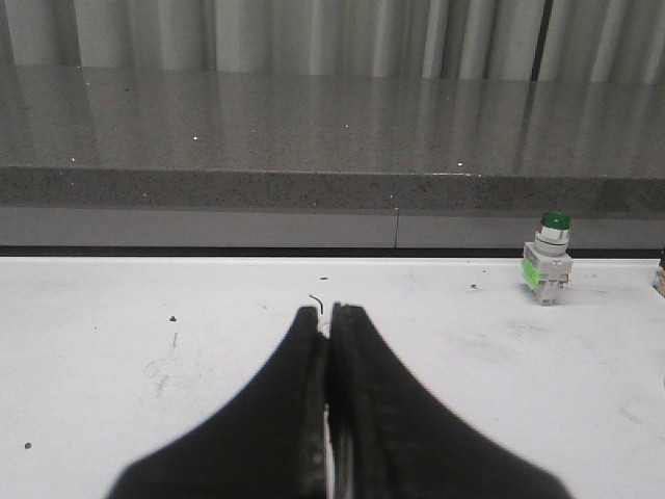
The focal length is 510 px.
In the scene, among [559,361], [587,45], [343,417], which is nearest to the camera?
[343,417]

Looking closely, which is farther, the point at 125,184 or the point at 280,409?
the point at 125,184

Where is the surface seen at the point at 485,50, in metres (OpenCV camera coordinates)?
(0.317, -0.366, 1.068)

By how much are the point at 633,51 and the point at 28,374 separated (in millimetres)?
1215

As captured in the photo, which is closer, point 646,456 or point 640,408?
point 646,456

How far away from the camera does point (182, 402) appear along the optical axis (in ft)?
1.130

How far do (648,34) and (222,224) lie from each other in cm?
102.9

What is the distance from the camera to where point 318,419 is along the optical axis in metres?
0.081

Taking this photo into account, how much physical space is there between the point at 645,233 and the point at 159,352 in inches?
19.99

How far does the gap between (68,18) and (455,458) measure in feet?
3.900

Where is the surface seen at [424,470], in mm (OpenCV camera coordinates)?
(11, 29, 60)

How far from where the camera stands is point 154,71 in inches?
40.56

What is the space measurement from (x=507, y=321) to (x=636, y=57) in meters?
0.931

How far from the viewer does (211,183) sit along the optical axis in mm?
501

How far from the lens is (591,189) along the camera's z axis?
519 mm

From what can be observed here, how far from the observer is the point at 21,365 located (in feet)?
1.220

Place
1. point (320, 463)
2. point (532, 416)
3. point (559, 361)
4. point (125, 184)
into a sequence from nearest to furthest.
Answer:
point (320, 463)
point (532, 416)
point (559, 361)
point (125, 184)

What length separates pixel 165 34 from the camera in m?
1.010

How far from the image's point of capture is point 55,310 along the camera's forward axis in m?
0.436

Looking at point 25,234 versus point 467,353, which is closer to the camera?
point 467,353

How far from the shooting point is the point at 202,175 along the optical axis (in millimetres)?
496

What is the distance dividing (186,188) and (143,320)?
13.9cm

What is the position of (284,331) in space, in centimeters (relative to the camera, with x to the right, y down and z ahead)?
(-4.1, 8.7, 42.2)
